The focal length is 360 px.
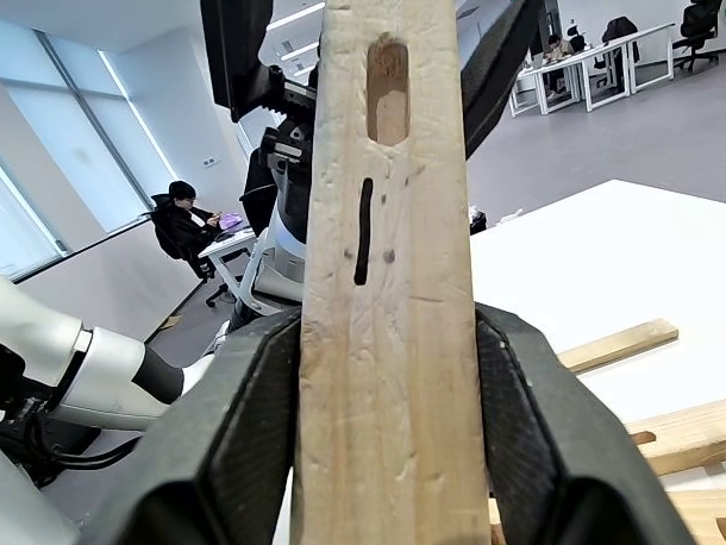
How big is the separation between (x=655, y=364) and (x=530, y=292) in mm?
192

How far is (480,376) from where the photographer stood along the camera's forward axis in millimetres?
75

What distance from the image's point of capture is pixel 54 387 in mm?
266

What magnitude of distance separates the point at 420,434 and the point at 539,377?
0.026 meters

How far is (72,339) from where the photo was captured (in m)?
0.279

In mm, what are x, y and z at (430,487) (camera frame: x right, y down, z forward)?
(13, 42, 68)

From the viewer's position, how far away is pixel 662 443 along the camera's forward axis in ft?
0.777

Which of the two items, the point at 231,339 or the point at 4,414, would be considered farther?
the point at 4,414

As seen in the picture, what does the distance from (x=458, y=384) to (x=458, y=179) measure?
47mm

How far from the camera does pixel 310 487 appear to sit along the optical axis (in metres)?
0.071

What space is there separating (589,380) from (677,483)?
11.6 centimetres

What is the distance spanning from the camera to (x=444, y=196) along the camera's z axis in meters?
0.084

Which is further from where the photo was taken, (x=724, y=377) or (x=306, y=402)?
(x=724, y=377)

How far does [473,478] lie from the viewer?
2.68 inches

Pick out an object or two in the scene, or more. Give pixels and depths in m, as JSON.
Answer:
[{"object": "slotted leg", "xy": [385, 349], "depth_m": 0.077}]

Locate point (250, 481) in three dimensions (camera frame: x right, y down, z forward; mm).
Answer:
(-19, 35, 60)

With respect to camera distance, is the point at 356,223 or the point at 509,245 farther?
the point at 509,245

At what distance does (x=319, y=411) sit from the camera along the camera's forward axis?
75mm
